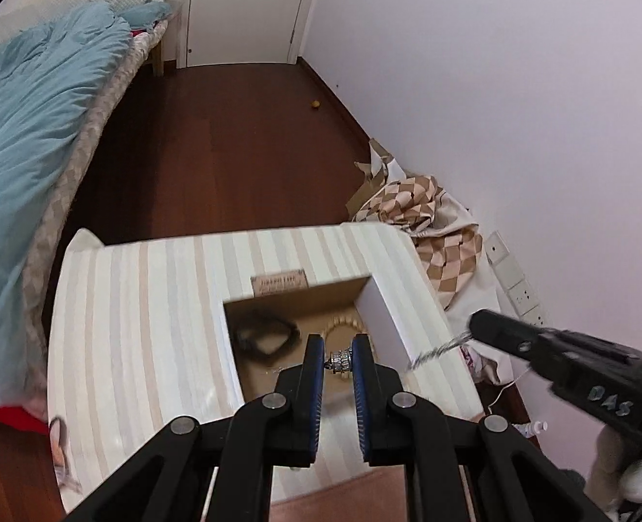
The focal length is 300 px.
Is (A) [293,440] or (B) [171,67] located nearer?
(A) [293,440]

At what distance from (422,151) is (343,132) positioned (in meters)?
0.602

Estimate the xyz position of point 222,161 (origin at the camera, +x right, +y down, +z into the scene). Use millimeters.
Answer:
(-419, -419, 1171)

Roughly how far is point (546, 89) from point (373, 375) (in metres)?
0.850

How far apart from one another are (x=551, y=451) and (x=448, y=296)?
0.663m

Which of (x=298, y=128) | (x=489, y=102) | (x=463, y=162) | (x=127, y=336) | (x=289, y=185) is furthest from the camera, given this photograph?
(x=298, y=128)

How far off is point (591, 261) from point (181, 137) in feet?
5.302

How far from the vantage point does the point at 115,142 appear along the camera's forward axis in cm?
111.9

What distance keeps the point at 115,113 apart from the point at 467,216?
1832 millimetres

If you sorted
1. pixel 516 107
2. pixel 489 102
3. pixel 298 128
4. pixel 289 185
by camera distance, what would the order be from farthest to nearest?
1. pixel 298 128
2. pixel 289 185
3. pixel 489 102
4. pixel 516 107

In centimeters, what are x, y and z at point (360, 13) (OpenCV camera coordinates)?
(18.5, -129.2, 115.1)

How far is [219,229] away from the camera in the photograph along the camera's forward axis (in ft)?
3.199

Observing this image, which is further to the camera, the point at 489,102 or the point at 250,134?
the point at 250,134

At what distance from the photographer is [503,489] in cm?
4.1

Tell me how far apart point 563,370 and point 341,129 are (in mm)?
1620

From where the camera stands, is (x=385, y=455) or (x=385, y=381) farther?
(x=385, y=381)

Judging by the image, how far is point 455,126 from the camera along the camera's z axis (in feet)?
2.806

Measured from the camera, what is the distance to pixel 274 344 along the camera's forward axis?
0.339 metres

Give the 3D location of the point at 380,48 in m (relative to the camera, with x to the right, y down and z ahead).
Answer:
(0.260, -0.983, 1.105)

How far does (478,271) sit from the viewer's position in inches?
31.81

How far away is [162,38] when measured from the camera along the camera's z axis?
56.28 inches

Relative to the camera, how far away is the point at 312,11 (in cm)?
162.8

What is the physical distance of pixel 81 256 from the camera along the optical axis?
0.337 metres
